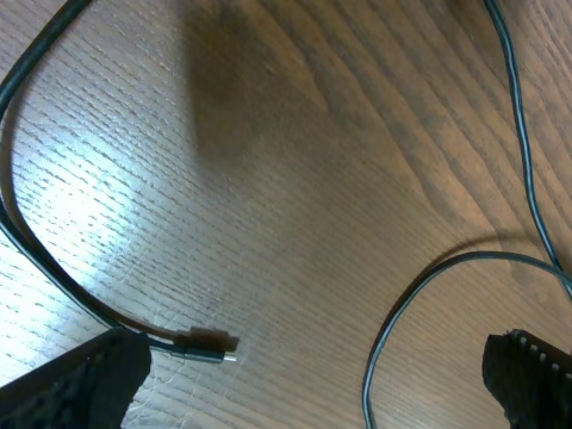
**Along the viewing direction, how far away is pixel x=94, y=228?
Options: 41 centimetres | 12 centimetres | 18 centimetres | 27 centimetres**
18 centimetres

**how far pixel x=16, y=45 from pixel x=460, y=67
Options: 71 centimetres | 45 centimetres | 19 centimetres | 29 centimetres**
19 centimetres

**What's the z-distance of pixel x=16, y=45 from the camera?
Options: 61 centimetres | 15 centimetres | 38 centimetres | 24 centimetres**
15 centimetres

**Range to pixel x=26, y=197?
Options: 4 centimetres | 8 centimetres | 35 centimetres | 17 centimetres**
17 centimetres

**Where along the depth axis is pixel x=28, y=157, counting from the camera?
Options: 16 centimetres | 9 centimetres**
16 centimetres

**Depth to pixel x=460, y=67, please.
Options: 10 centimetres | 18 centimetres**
18 centimetres

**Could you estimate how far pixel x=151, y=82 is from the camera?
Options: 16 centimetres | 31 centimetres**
16 centimetres

